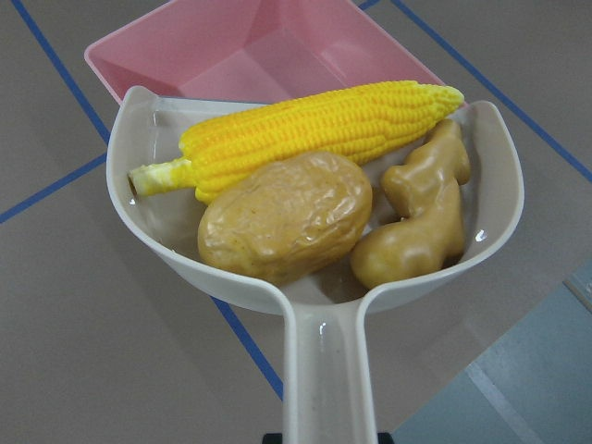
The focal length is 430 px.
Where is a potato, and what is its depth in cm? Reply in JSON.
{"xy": [290, 219], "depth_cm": 19.5}
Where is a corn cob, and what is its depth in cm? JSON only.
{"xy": [361, 122], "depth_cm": 22.1}
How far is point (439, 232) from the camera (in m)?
0.211
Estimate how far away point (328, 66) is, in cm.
51.1
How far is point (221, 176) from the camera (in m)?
0.213
